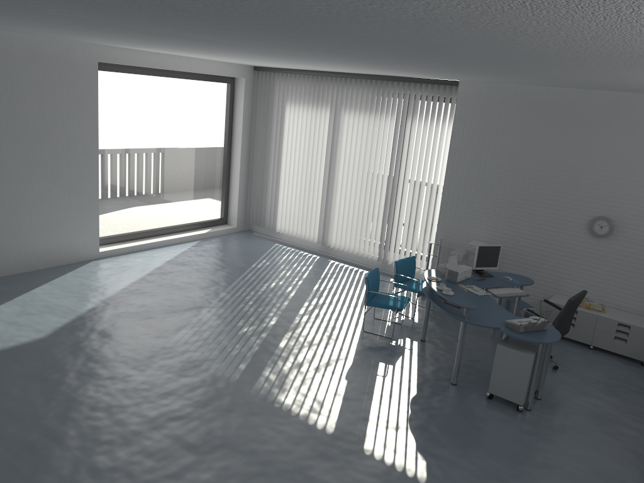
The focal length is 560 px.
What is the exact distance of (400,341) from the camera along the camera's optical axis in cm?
682

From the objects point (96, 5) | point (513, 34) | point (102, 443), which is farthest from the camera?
point (102, 443)

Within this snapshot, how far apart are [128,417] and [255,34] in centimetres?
332

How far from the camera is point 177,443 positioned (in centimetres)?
451

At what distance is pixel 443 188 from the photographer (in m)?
8.53

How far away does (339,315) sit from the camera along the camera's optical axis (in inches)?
293

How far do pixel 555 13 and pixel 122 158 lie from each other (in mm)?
8138

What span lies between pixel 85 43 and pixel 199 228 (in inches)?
155

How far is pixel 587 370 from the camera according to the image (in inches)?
258

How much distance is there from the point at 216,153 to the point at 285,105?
1.67 m

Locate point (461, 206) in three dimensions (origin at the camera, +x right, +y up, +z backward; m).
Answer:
(2.10, 0.53, -8.39)

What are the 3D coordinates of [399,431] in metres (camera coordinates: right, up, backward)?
(0.69, -1.69, -4.97)

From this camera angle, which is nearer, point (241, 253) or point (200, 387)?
point (200, 387)

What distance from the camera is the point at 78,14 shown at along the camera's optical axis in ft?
12.8

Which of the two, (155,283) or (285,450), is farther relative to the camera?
(155,283)

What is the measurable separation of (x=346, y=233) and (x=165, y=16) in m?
6.60

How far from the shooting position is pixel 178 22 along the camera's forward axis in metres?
3.76

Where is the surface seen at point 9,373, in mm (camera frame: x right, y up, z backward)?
(-2957, -1248, -5281)

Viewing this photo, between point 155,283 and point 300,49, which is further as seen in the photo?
point 155,283

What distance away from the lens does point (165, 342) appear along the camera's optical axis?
6201 mm

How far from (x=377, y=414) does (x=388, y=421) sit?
0.14m

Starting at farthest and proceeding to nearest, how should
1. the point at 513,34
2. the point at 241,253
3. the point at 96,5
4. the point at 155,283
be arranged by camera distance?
the point at 241,253 → the point at 155,283 → the point at 96,5 → the point at 513,34

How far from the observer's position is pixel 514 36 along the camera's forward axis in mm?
2828
